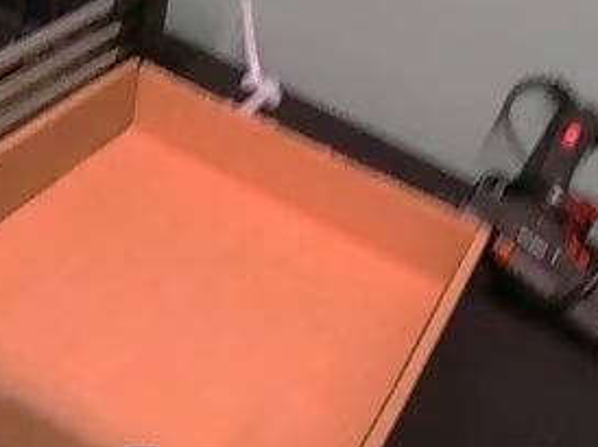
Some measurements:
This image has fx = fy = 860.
### Depth reading at the tray near (x=169, y=315)? A rough figure will do.
Depth: 0.37 m.

### Which of these two is further from the camera: pixel (x=326, y=51), pixel (x=158, y=262)?
Pixel (x=326, y=51).

### How far back from the lens is pixel (x=3, y=339)? A rough figure will do.
About 0.34 m.

